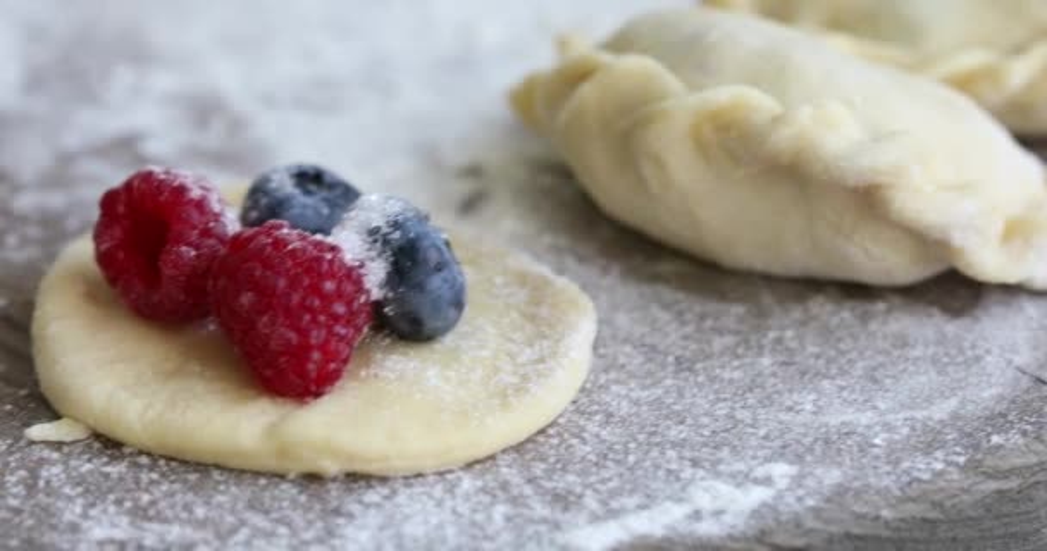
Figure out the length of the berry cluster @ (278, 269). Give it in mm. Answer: 48 mm
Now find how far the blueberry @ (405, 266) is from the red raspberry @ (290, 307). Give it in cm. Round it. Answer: 2 cm
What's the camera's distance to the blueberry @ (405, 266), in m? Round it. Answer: 0.26 m
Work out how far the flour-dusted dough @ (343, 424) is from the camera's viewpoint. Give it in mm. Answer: 247 mm
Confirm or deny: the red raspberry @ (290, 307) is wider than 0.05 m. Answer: Nope
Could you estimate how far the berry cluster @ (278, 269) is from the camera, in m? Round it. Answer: 0.25 m
